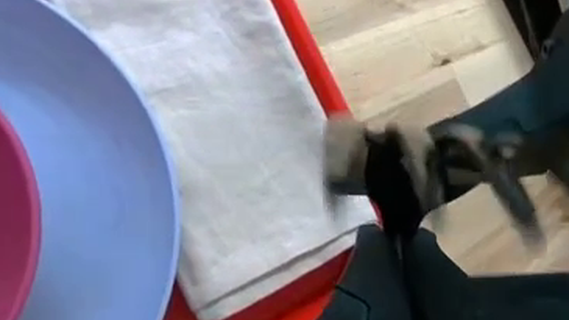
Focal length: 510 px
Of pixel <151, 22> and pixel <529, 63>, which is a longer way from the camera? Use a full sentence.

In terms of distance to the camera, between pixel <151, 22> and pixel <529, 63> the larger belongs to pixel <529, 63>.

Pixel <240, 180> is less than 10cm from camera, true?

no

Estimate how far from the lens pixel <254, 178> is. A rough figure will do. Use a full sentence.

The picture puts pixel <254, 178> at a depth of 30cm.

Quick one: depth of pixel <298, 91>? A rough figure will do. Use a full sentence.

The z-distance from the camera to pixel <298, 91> is 32cm.

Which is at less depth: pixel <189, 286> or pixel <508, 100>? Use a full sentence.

Between pixel <189, 286> and pixel <508, 100>, the one that comes first in depth is pixel <508, 100>.

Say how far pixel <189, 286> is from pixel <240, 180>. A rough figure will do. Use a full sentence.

distance from pixel <189, 286> to pixel <240, 180> is roughly 7cm

